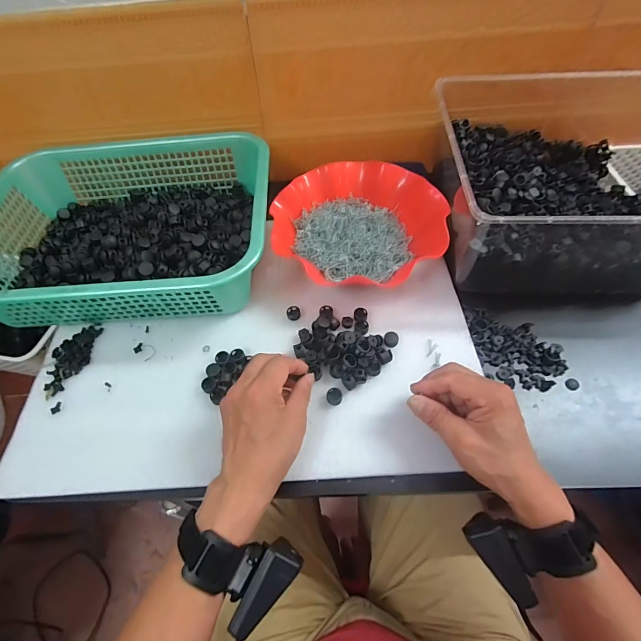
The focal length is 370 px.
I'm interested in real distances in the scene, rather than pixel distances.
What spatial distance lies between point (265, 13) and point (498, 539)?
2.085 ft

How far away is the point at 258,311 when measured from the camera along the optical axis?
0.478 meters

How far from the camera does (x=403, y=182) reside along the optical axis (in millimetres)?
530

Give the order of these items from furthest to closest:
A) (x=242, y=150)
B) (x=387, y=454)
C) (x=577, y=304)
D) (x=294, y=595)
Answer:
(x=242, y=150), (x=577, y=304), (x=294, y=595), (x=387, y=454)

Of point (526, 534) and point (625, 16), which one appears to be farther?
point (625, 16)

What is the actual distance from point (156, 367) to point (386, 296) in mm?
297

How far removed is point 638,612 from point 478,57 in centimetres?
63.5

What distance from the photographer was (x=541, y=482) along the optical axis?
1.041 ft

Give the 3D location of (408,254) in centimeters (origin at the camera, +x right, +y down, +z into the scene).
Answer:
(11.7, -8.9, 49.3)

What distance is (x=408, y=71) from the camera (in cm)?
53.1

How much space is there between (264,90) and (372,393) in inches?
18.02

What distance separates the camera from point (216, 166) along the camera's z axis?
57.1cm

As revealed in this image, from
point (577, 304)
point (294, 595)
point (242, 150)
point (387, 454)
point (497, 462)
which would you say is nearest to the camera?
point (497, 462)

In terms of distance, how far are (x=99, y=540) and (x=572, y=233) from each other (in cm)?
127.3

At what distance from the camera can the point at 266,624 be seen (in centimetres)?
41.0

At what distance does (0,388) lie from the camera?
25.35 inches

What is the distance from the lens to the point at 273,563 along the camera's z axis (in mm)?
303

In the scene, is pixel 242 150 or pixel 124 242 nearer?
pixel 124 242

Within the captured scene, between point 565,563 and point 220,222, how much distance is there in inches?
20.53

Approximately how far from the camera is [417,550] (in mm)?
461

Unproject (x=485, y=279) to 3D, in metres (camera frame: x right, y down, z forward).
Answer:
(0.203, -0.052, 0.462)

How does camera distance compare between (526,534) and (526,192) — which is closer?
(526,534)

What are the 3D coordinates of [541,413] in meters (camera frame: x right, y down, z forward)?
(0.233, 0.097, 0.401)
